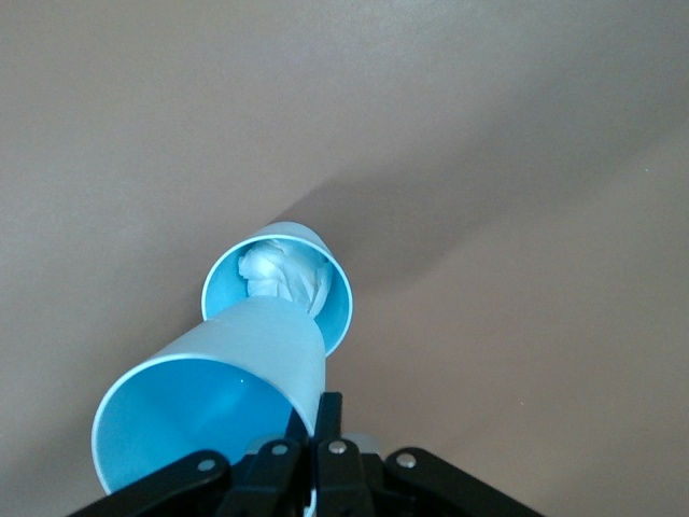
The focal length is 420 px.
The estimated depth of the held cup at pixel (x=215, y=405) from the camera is 183 mm.
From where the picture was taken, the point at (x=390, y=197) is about 285 mm away.
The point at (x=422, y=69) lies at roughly 262 mm from the camera.
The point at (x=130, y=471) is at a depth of 138 mm.
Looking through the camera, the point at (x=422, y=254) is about 298 mm away.
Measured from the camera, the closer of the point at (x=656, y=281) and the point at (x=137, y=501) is the point at (x=137, y=501).
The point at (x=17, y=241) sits 275 mm from the camera.
